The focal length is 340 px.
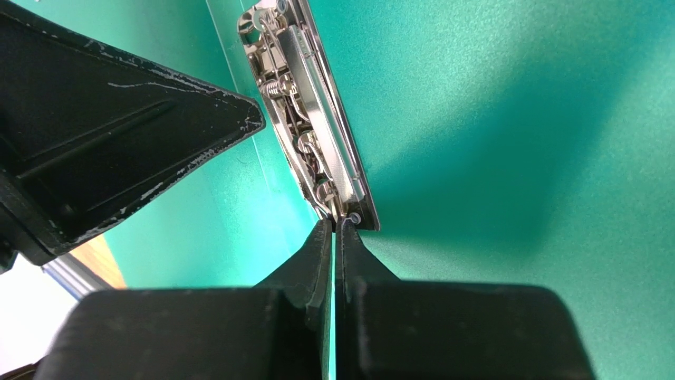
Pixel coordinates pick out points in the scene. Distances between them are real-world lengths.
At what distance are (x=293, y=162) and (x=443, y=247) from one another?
2.78 inches

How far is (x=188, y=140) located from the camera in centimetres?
12.2

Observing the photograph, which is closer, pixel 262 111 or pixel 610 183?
pixel 610 183

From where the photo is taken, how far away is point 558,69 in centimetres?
8.9

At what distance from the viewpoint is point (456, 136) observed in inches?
4.31

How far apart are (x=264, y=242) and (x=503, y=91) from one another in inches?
5.49

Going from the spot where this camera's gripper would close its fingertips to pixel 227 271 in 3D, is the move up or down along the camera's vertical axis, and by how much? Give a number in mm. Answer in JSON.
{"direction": "down", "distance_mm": 38}

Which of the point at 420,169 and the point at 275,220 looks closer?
the point at 420,169

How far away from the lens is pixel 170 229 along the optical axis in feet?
0.815

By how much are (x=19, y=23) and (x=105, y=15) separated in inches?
5.26

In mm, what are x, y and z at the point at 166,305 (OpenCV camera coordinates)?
(-16, 11, 33)

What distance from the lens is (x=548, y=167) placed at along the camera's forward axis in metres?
0.098

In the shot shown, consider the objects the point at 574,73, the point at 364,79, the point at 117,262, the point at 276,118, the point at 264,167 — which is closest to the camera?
the point at 574,73

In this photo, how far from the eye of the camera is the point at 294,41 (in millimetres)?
124

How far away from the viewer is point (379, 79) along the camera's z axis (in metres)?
0.117

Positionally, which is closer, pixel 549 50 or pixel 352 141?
pixel 549 50

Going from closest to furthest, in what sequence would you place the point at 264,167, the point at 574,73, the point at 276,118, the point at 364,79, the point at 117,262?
the point at 574,73 → the point at 364,79 → the point at 276,118 → the point at 264,167 → the point at 117,262

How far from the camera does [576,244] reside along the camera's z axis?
10.1cm

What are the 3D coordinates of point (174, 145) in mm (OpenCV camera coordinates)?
(-56, -15, 120)

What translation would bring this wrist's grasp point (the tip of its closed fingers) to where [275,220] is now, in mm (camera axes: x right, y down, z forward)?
(-29, -1, 27)

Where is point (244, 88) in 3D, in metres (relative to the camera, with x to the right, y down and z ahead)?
(-0.040, -0.046, 0.154)

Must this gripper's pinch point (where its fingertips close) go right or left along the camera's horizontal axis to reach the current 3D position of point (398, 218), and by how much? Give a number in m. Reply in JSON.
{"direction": "right", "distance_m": 0.027}

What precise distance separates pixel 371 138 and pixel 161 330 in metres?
0.105

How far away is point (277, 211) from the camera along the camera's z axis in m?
0.173

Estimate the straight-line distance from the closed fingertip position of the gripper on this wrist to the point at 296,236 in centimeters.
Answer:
3.0

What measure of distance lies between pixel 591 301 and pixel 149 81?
0.158 meters
